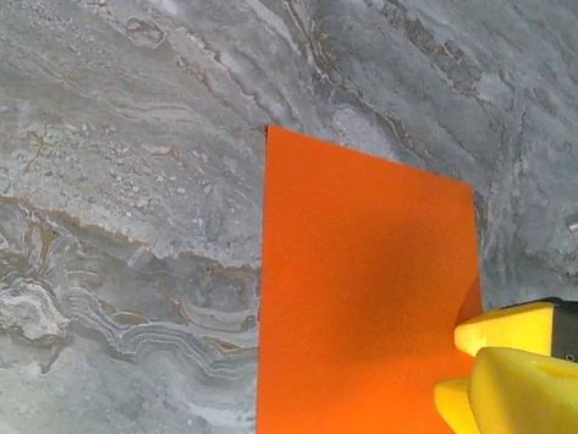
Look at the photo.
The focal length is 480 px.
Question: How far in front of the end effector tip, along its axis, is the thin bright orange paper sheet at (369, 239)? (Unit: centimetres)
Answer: approximately 20.0 cm

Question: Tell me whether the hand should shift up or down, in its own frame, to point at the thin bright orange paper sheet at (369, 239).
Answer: down

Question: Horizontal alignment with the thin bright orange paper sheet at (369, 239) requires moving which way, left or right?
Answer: right

